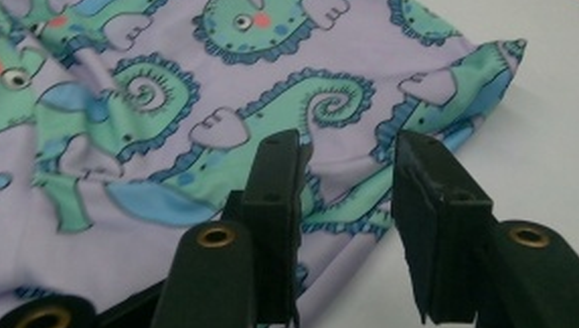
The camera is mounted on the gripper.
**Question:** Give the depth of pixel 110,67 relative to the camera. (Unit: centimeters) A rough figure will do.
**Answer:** 20cm

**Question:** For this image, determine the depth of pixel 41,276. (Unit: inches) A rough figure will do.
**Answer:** 5in

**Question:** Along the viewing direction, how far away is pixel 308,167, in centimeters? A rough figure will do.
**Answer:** 17cm

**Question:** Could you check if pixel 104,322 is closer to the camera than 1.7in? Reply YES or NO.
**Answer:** NO

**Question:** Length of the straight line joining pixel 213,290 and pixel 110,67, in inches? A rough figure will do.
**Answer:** 6in

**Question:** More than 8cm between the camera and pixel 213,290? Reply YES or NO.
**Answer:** NO

